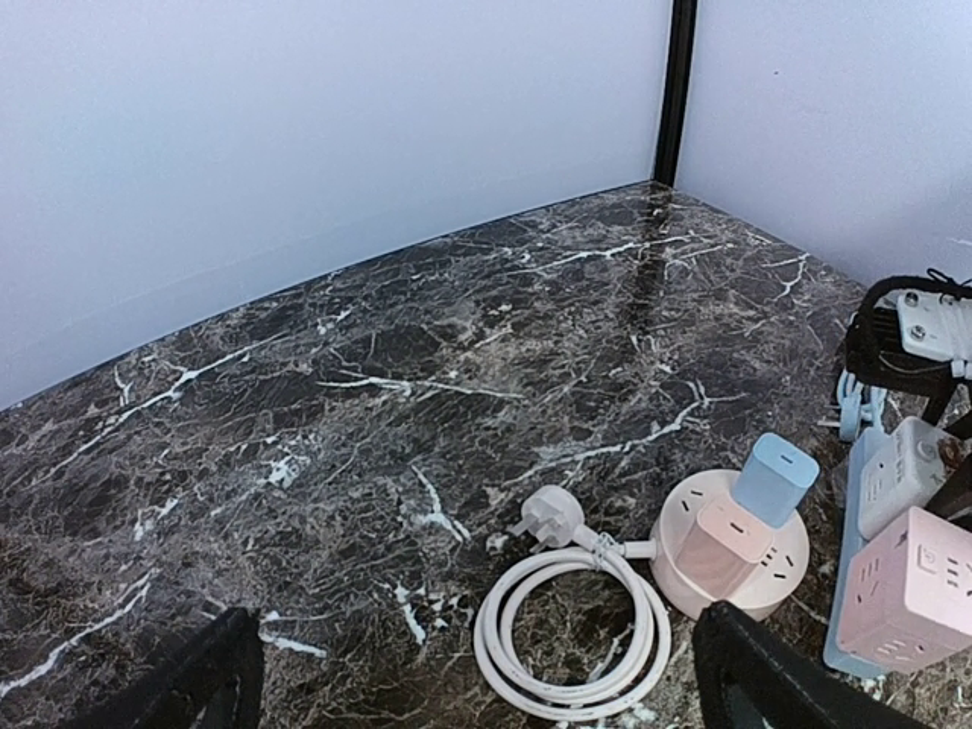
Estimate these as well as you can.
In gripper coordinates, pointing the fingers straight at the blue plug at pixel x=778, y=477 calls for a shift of 16.9 cm to the right and 7.4 cm down.
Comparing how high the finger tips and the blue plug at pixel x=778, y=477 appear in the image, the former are lower.
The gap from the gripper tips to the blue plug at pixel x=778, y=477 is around 23.6 cm.
